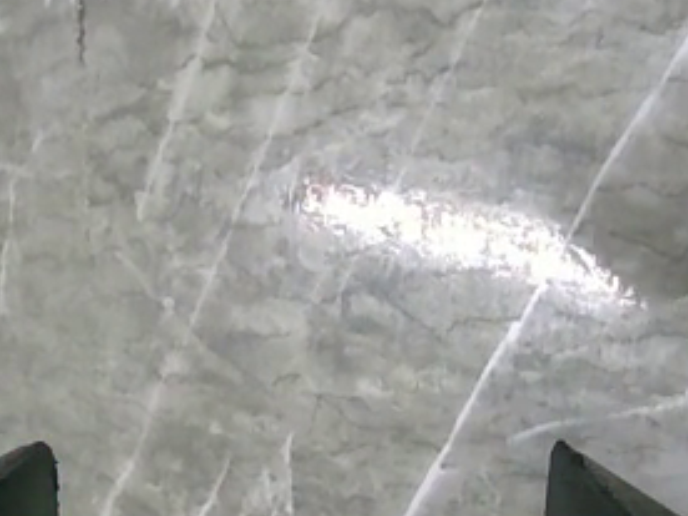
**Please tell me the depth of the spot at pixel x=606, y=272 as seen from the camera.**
approximately 197 mm

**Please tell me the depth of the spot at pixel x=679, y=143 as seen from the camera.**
approximately 184 mm

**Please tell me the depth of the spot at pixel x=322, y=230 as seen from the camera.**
approximately 235 mm

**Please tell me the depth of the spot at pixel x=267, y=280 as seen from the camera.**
approximately 248 mm

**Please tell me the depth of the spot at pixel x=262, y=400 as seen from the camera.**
approximately 259 mm

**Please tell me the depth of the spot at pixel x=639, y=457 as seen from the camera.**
approximately 201 mm

